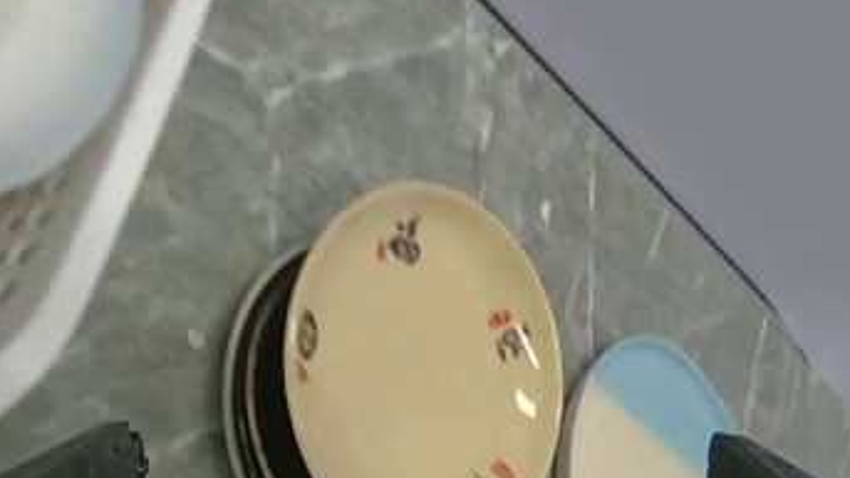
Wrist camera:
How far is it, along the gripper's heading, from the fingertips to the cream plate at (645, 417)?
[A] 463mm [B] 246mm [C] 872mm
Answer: [B] 246mm
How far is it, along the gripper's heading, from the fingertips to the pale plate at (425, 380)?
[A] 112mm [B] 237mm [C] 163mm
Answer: [C] 163mm
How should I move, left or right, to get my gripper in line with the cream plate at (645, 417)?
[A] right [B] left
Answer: [A] right
